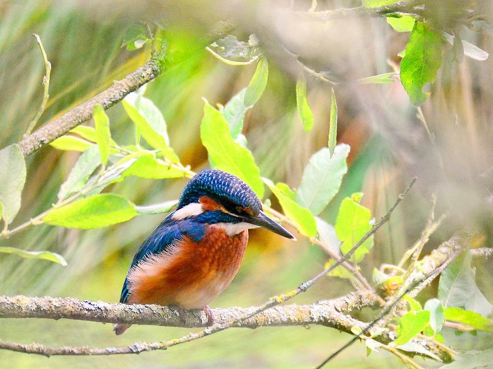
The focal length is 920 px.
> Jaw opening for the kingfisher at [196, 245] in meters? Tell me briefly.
In reality, the kingfisher at [196, 245] is 0.057 m wide.
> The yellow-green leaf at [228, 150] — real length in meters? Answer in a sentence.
Tip to tip, the yellow-green leaf at [228, 150] measures about 0.069 m.
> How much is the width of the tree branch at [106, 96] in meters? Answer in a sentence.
The breadth of the tree branch at [106, 96] is about 0.010 m.
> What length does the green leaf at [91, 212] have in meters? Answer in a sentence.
In real life, the green leaf at [91, 212] is about 0.054 m long.
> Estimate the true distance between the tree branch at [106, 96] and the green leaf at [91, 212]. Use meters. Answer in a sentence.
In the real scene, the tree branch at [106, 96] and the green leaf at [91, 212] are separated by 0.070 m, point to point.
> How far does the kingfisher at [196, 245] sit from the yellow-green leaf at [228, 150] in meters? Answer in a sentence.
The kingfisher at [196, 245] lies at a distance from the yellow-green leaf at [228, 150] of about 0.063 m.
